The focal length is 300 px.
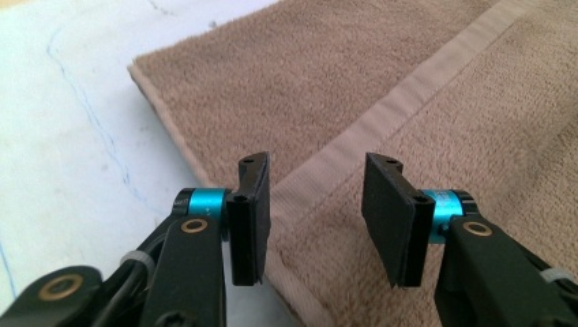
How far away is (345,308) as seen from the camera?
0.308 feet

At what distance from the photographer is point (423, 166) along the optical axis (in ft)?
0.45

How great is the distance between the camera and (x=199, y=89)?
161 mm

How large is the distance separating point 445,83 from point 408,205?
0.447ft

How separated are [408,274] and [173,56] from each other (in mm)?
164

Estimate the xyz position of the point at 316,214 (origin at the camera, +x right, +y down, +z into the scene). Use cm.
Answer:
(1.1, 2.0, 11.8)

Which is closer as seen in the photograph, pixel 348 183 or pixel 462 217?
pixel 462 217

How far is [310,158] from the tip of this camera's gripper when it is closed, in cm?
2.6

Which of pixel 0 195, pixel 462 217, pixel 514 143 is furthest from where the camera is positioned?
pixel 514 143

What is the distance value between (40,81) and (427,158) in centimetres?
21.1

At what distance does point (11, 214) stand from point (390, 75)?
201 mm

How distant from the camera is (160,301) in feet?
0.16

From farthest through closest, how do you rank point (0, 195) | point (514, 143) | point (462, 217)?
point (514, 143) → point (0, 195) → point (462, 217)

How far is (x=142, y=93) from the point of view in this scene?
15.9cm

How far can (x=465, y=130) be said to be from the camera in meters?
0.16

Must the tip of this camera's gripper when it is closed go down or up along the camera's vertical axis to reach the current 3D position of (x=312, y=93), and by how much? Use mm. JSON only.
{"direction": "up", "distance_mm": 47}

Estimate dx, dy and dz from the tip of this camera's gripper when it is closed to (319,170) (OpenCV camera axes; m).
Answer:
(0.004, -0.004, 0.020)

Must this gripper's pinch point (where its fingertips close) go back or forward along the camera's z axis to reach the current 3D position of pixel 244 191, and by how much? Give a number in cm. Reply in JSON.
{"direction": "back", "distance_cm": 3.7}

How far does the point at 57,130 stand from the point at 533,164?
0.24 meters

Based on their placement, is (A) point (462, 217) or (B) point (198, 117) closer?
(A) point (462, 217)

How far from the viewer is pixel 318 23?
7.72 inches

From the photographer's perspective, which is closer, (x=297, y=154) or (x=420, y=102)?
(x=297, y=154)

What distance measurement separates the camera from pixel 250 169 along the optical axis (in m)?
0.09

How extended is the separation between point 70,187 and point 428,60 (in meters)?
0.21

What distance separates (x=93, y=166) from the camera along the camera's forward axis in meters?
0.14

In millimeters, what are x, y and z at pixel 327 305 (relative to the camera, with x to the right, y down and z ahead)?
(12, 45, 94)

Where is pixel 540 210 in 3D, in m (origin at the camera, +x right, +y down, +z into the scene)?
(0.105, 0.020, 0.123)
